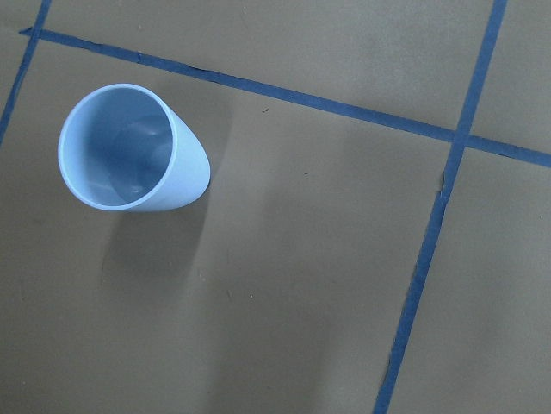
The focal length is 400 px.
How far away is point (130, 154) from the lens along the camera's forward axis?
0.317m

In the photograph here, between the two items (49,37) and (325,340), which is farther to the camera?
(49,37)

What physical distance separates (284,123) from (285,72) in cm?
4.5

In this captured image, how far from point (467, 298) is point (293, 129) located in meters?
0.190

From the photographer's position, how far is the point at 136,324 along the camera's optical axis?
34.0cm

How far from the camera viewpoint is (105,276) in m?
0.348

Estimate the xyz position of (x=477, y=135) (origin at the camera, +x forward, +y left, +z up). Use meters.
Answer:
(0.312, -0.157, 0.055)

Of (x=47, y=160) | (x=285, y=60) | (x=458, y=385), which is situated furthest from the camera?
(x=47, y=160)

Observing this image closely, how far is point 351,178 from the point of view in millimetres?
323

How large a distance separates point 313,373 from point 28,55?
0.389 m

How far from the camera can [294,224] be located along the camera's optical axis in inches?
12.88

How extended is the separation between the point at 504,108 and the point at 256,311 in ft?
0.832

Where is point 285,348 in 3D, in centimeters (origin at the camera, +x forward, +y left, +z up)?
(32.0, -0.7, -11.5)

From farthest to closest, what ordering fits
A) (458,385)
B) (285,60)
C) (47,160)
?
1. (47,160)
2. (285,60)
3. (458,385)

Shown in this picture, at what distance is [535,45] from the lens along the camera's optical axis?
1.020 feet

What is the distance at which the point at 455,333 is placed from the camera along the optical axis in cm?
30.2

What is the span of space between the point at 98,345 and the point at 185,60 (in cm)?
26.0

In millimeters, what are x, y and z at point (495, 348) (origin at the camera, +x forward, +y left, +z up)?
(297, -164, -107)

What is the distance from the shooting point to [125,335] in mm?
341

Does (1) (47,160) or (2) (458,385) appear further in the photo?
(1) (47,160)

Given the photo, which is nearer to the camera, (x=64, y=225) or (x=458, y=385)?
(x=458, y=385)

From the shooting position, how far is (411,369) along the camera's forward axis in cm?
30.4

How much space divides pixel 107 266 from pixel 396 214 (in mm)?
250
